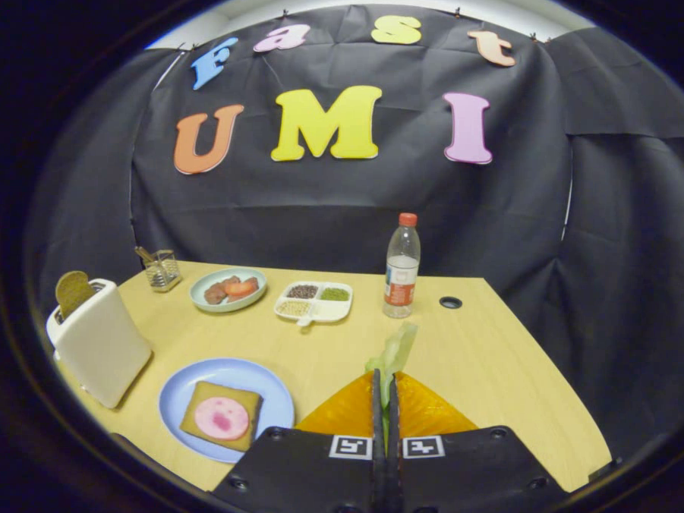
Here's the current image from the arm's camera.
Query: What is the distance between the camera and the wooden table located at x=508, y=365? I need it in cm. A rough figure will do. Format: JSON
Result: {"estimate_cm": 30}
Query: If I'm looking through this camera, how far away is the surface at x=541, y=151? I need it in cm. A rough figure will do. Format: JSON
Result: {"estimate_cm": 56}
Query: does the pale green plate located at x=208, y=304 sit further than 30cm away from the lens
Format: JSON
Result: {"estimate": true}
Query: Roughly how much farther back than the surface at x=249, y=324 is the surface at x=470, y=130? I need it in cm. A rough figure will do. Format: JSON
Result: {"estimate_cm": 16}
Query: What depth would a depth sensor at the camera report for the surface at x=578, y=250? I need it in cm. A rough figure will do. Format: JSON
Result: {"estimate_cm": 53}
